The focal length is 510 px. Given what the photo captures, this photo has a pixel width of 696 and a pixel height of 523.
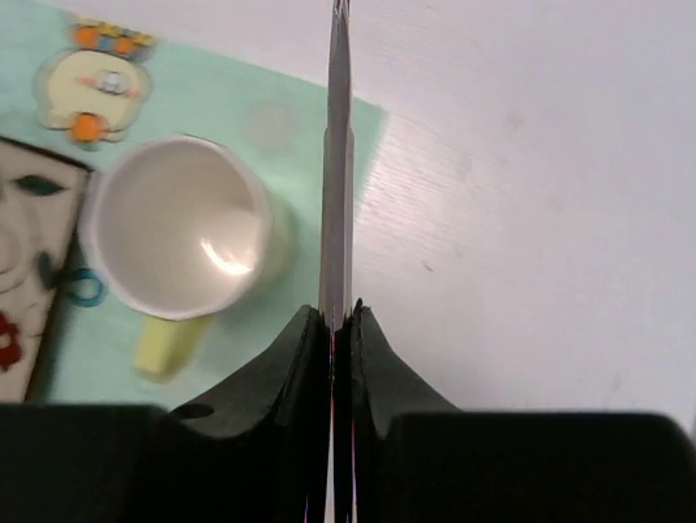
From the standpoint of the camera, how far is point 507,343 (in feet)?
1.083

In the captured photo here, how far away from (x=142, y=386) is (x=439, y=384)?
0.650 feet

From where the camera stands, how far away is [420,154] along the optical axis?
13.17 inches

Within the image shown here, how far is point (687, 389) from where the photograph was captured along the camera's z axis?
12.74 inches

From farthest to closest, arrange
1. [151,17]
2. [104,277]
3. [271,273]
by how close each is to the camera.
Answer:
[151,17]
[271,273]
[104,277]

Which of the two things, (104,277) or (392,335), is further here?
(392,335)

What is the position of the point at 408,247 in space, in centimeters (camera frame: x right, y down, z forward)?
(4.0, -0.9, 33.4)

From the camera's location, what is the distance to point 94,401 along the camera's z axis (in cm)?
34.5

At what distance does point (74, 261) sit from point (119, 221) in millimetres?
128

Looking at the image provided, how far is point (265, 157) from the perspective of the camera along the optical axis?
0.340 m

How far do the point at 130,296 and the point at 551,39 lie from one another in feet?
0.983

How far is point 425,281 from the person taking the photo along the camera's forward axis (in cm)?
33.3

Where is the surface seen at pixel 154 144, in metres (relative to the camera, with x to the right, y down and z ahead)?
(-0.087, -0.053, 0.230)

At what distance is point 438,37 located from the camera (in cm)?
33.5

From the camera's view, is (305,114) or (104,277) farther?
(305,114)

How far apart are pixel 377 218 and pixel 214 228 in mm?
110

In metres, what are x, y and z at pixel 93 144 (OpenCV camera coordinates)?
(-0.172, -0.079, 0.346)

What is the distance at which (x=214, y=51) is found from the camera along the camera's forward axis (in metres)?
0.343

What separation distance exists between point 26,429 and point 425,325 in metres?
0.310

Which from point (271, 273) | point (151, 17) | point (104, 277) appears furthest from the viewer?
point (151, 17)

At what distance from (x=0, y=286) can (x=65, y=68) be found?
0.501 feet

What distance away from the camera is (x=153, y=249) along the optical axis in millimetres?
249
